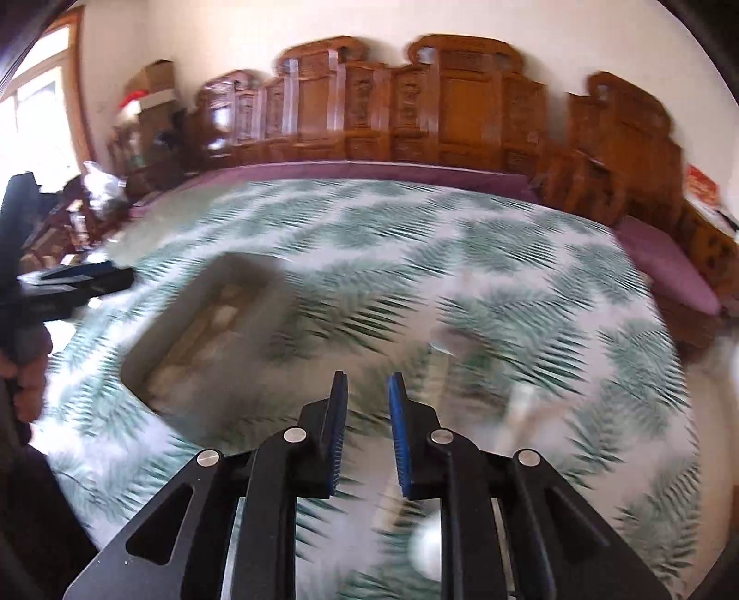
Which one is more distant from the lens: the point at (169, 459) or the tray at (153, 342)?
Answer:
tray at (153, 342)
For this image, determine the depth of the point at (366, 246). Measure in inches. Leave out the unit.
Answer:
15.8
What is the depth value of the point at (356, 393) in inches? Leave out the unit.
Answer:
9.3
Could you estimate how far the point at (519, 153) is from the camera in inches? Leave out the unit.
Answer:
36.1
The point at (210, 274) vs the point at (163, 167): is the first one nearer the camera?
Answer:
Yep.
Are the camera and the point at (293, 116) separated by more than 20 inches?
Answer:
Yep.
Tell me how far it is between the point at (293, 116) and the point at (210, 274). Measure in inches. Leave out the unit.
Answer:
50.5
